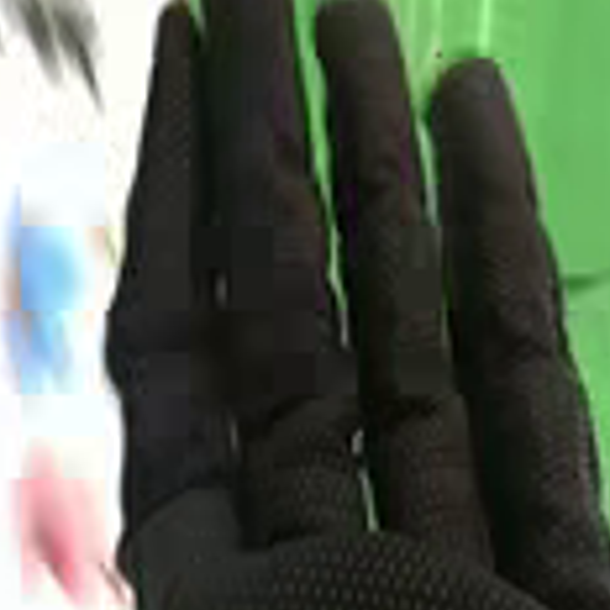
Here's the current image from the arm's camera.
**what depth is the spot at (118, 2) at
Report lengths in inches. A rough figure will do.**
13 in, roughly.

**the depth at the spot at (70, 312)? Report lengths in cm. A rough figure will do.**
The spot at (70, 312) sits about 30 cm away.

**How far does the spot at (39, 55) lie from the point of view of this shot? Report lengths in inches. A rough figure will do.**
Maybe 10 in.

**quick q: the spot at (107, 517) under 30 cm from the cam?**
no

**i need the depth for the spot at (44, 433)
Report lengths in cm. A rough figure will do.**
The depth is 28 cm.

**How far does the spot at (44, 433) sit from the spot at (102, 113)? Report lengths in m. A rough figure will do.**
My estimate is 0.10 m.

